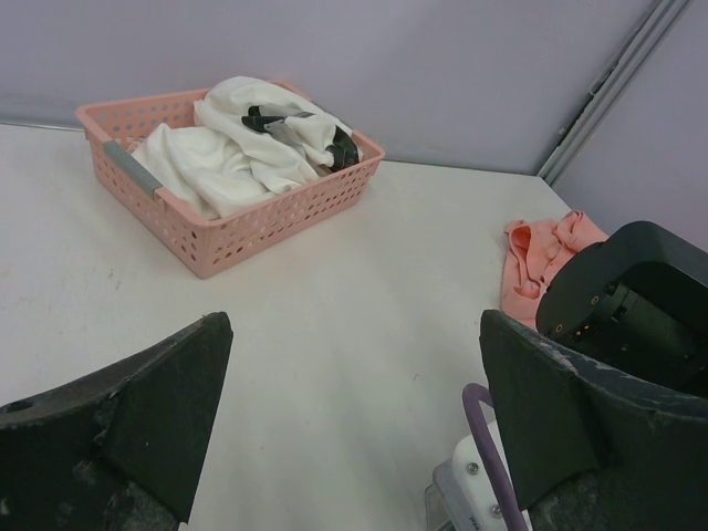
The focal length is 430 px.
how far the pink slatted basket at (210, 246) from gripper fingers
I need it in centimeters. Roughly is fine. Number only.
29
